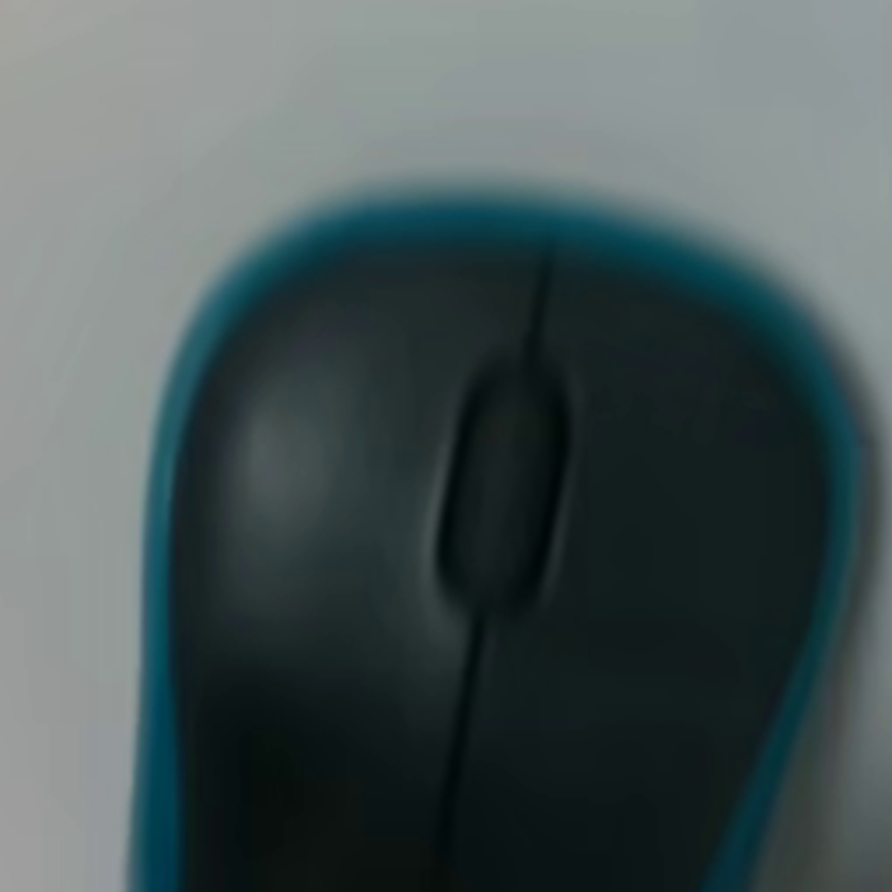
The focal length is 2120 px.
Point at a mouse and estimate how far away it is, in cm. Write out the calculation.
Pixel: (505, 491)
Opposite edges: (145, 647), (815, 692)
Size in the image = √((815 − 145)² + (692 − 647)²) = 672 px
Actual size ≈ 5.4 cm
Distance from the camera = focal length × actual size / size in the image = 2120 × 5.4 / 672 = 17.0 cm
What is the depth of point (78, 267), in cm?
17.9
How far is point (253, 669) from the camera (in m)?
0.17
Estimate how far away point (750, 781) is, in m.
0.17
